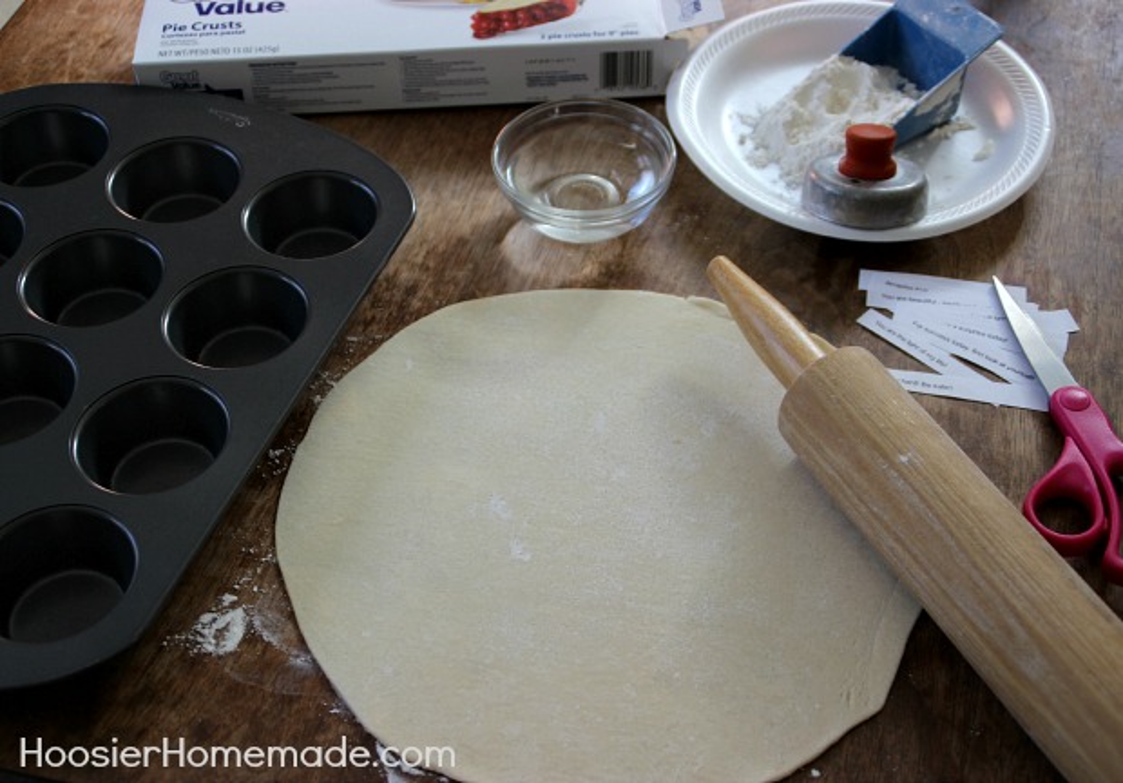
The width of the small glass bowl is 105 mm.
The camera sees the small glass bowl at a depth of 1037 mm.
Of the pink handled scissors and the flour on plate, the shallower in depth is the pink handled scissors.
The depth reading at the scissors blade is 921 mm.
